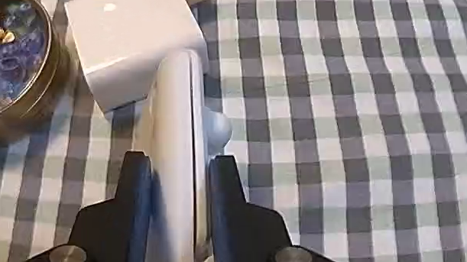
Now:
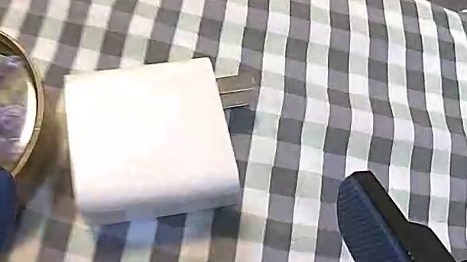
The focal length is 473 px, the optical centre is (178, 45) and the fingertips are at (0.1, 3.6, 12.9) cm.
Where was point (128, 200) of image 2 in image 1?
[124, 76]
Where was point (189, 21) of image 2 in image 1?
out of view
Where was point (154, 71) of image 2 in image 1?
out of view
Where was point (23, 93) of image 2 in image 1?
[35, 24]
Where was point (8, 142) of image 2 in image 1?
[29, 58]
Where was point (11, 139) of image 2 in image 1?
[32, 55]
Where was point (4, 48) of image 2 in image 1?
[17, 1]
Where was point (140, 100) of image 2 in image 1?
[120, 4]
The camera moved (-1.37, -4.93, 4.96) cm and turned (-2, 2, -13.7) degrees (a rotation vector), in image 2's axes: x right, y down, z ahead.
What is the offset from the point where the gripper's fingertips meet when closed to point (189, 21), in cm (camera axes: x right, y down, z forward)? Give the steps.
Match in image 1: out of view, so can't triangulate
Estimated depth: about 20.2 cm
Right of the camera = (x - centre x) * depth / focal length = (189 - 178) * 20.2 / 473 = 0.5 cm
Down from the camera = (y - centre y) * depth / focal length = (21 - 45) * 20.2 / 473 = -1.0 cm
From the fingertips = (right, down, depth) - fingertips = (0.5, -1.0, 20.2) - (0.1, 3.6, 12.9) = (0.4, -4.6, 7.3) cm
Between the fingers? no
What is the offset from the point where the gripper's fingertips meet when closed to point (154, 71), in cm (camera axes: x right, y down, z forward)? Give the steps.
Match in image 1: out of view, so can't triangulate
Estimated depth: about 15.9 cm
Right of the camera = (x - centre x) * depth / focal length = (154 - 178) * 15.9 / 473 = -0.8 cm
Down from the camera = (y - centre y) * depth / focal length = (71 - 45) * 15.9 / 473 = 0.9 cm
From the fingertips = (right, down, depth) - fingertips = (-0.8, 0.9, 15.9) - (0.1, 3.6, 12.9) = (-0.9, -2.7, 3.0) cm
Between the fingers? no
